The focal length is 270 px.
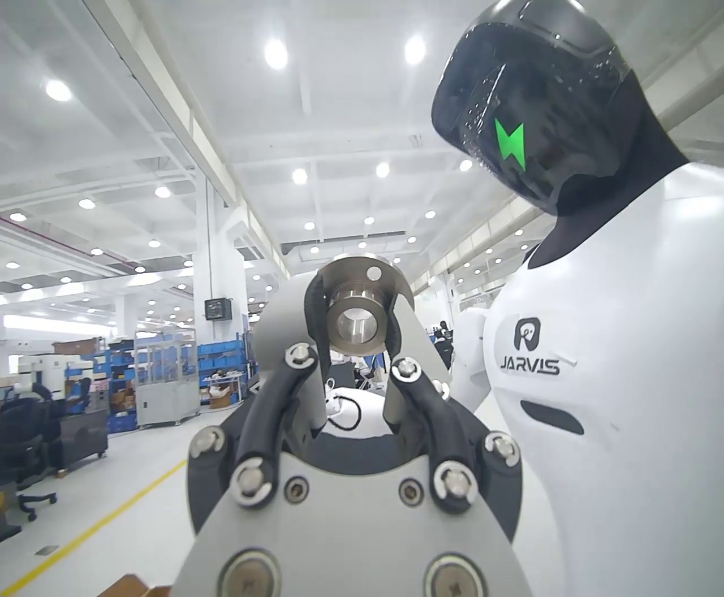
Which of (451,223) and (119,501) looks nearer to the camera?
(119,501)

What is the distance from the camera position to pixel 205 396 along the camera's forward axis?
611.6cm

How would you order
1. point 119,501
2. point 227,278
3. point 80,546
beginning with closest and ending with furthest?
point 80,546 < point 119,501 < point 227,278

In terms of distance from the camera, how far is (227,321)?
652.3cm

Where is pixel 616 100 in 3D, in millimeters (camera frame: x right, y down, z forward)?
(243, -187, 222)

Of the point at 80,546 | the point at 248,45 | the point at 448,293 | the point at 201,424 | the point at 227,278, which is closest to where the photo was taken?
the point at 80,546

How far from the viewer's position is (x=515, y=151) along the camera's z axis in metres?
0.290

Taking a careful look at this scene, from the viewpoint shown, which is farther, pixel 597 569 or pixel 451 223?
pixel 451 223

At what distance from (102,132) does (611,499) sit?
6.951 m

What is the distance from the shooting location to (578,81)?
0.221 metres

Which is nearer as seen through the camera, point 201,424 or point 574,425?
point 574,425

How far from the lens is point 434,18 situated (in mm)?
3534

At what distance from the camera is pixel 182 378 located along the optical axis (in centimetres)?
550.1

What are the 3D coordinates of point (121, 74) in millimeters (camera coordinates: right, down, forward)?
(-3351, -3301, 3542)

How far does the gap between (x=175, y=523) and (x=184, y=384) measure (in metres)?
4.095

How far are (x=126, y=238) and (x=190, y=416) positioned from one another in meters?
4.981

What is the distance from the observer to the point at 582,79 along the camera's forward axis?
220 mm

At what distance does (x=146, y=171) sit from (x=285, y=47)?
3.788m

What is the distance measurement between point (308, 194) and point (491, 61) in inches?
274.31

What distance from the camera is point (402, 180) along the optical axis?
6.529 m

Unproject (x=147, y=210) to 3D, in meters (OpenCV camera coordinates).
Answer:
(-4.916, -2.223, 6.259)

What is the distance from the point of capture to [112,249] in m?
7.042

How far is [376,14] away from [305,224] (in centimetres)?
496.4
